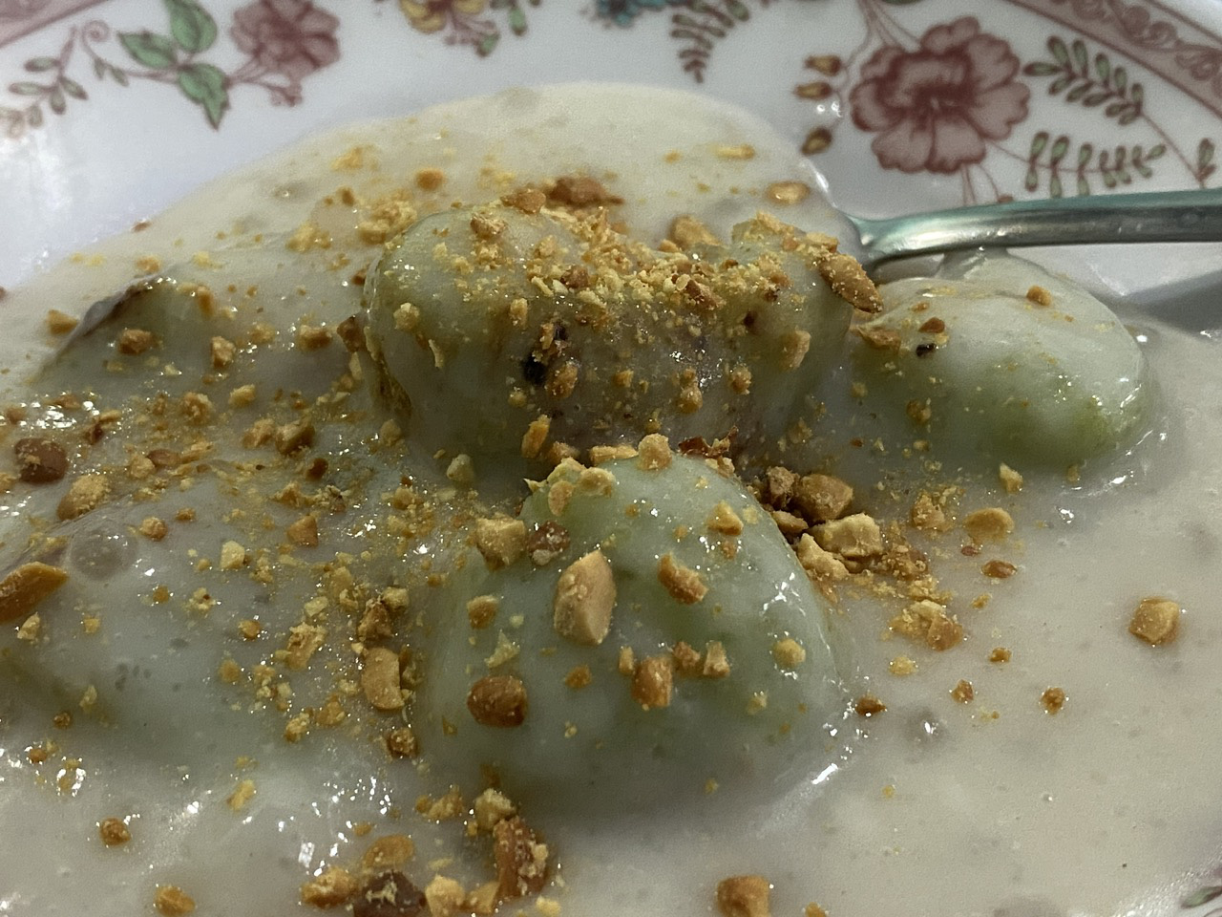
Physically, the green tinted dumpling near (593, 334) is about 4 cm in length.
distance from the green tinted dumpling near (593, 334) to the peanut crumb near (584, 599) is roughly 3 cm
